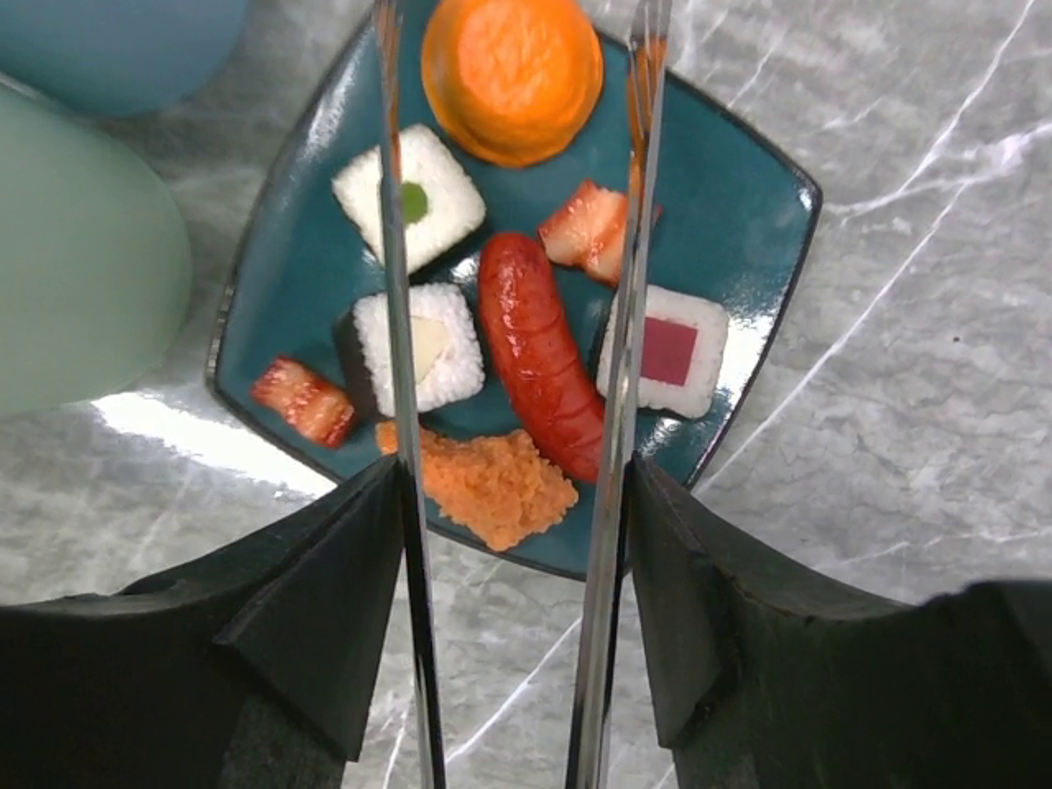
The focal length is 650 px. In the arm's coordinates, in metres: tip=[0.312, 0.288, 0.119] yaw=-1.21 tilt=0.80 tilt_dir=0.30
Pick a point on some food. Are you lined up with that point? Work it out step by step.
Food: at (510, 66)
Spot straight below the gripper: (511, 427)
Error right in the picture: about -0.001 m
Error up in the picture: about 0.116 m
Picture right, in the arm's axes = (cos(yaw), sin(yaw)) = (cos(-1.21), sin(-1.21)) = (0.353, -0.936)
Picture up, in the arm's axes = (-sin(yaw), cos(yaw)) = (0.936, 0.353)
Move = error right * picture right + error up * picture up = -0.001 * (0.353, -0.936) + 0.116 * (0.936, 0.353) = (0.108, 0.042) m
New position = tip + move = (0.312, 0.288) + (0.108, 0.042) = (0.420, 0.330) m
Length of the move = sqrt(0.108^2 + 0.042^2) = 0.116 m
Lined up (within 0.02 m)? 0.116 >= 0.02, so no
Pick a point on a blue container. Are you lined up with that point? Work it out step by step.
Blue container: at (110, 58)
Spot straight below the gripper: (511, 427)
Error right in the picture: about -0.126 m
Error up in the picture: about 0.118 m
Picture right, in the arm's axes = (cos(yaw), sin(yaw)) = (cos(-1.21), sin(-1.21)) = (0.353, -0.936)
Picture up, in the arm's axes = (-sin(yaw), cos(yaw)) = (0.936, 0.353)
Move = error right * picture right + error up * picture up = -0.126 * (0.353, -0.936) + 0.118 * (0.936, 0.353) = (0.066, 0.160) m
New position = tip + move = (0.312, 0.288) + (0.066, 0.160) = (0.378, 0.448) m
Length of the move = sqrt(0.066^2 + 0.160^2) = 0.173 m
Lined up (within 0.02 m)? 0.173 >= 0.02, so no
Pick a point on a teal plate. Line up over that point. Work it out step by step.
Teal plate: at (735, 226)
Spot straight below the gripper: (511, 427)
Error right in the picture: about 0.082 m
Error up in the picture: about 0.073 m
Picture right, in the arm's axes = (cos(yaw), sin(yaw)) = (cos(-1.21), sin(-1.21)) = (0.353, -0.936)
Picture up, in the arm's axes = (-sin(yaw), cos(yaw)) = (0.936, 0.353)
Move = error right * picture right + error up * picture up = 0.082 * (0.353, -0.936) + 0.073 * (0.936, 0.353) = (0.097, -0.051) m
New position = tip + move = (0.312, 0.288) + (0.097, -0.051) = (0.409, 0.237) m
Length of the move = sqrt(0.097^2 + (-0.051)^2) = 0.110 m
Lined up before moving (within 0.02 m)? 0.110 >= 0.02, so no
